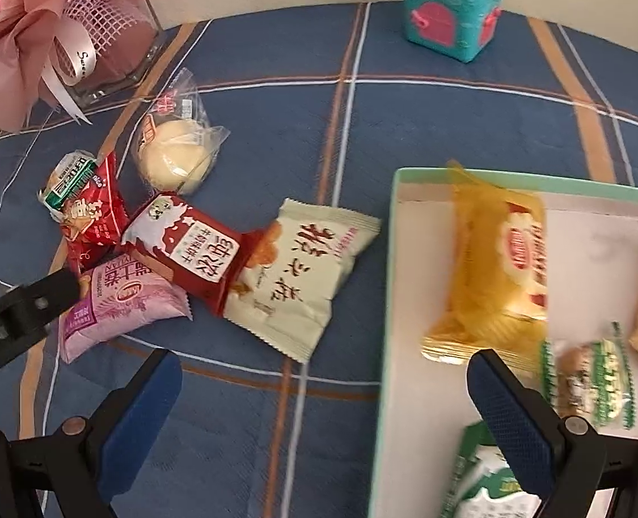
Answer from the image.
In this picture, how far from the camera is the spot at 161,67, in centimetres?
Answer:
About 33.3 centimetres.
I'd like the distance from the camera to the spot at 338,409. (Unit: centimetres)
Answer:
About 17.5 centimetres.
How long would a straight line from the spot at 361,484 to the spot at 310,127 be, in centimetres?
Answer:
About 23.8 centimetres.
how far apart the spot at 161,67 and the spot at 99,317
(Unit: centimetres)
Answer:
About 30.6 centimetres.
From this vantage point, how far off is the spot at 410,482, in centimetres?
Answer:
About 15.1 centimetres.
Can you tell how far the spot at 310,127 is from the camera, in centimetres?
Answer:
About 24.7 centimetres.
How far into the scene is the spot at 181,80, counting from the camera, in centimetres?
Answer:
About 22.4 centimetres.
